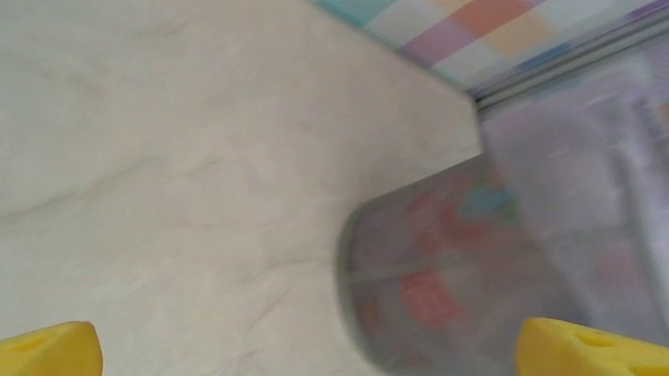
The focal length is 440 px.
**How much more forward travel do the fingers need to be level with the bin at (x=445, y=277) in cm? Round it.**
23 centimeters

**The gripper must shift which way to line up with the bin at (x=445, y=277), left or right?**
right

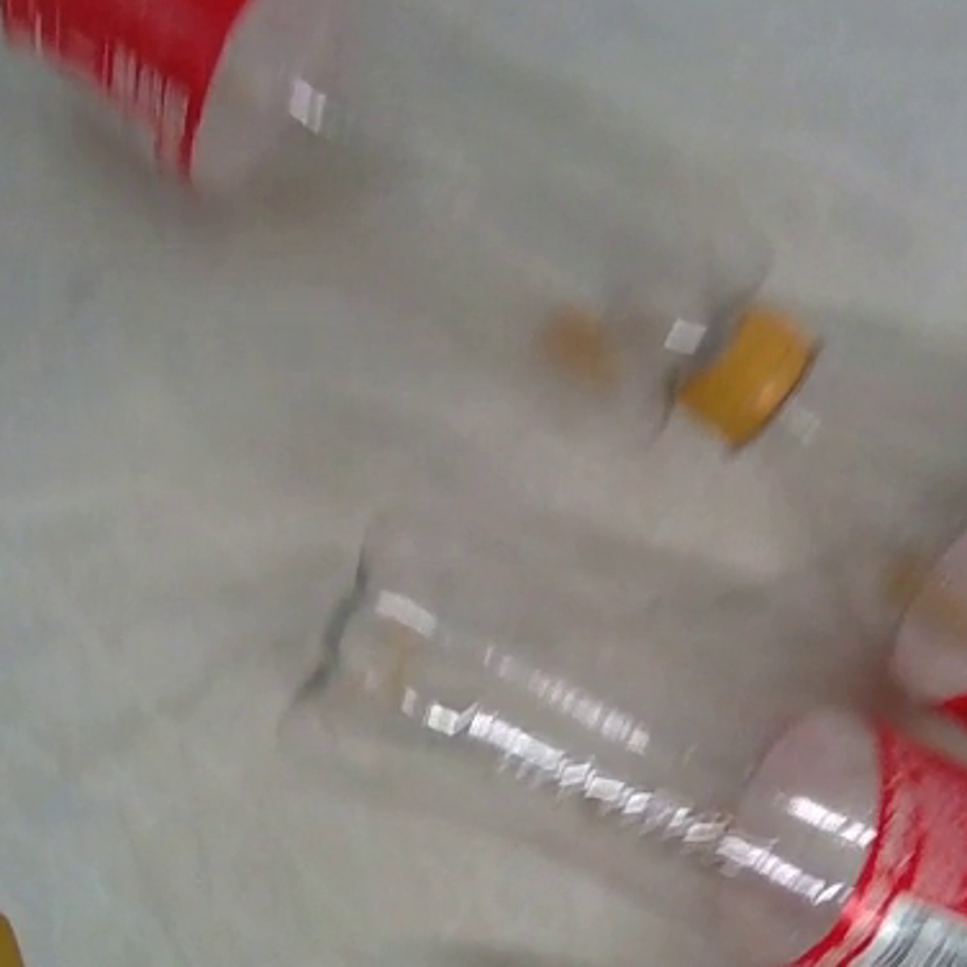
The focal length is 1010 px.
**How much more forward travel do the fingers need to be level with the loose yellow cap at (x=750, y=375) in cm? Round it.**
15 centimeters

**The gripper must shift which way to line up with the loose yellow cap at (x=750, y=375), left or right?**
right

